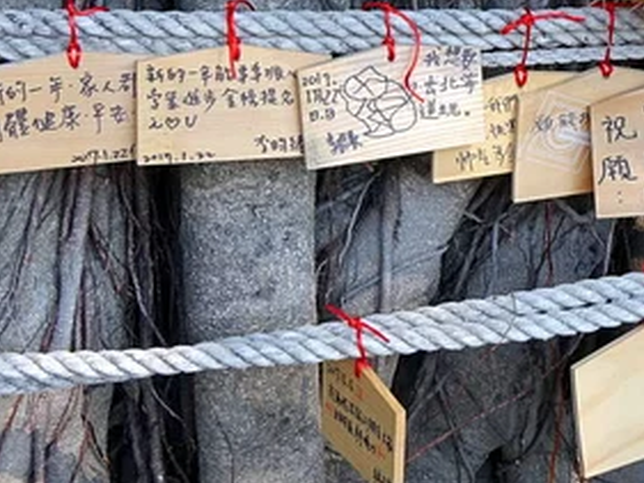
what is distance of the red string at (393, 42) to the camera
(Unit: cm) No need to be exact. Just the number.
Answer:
102
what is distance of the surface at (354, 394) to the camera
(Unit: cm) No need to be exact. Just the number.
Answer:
109
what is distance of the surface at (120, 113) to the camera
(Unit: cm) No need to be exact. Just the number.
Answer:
101
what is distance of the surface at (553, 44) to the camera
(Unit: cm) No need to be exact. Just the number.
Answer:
106
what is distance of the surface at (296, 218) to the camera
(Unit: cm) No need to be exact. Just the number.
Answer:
108
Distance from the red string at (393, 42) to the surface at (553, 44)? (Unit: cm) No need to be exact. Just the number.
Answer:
9
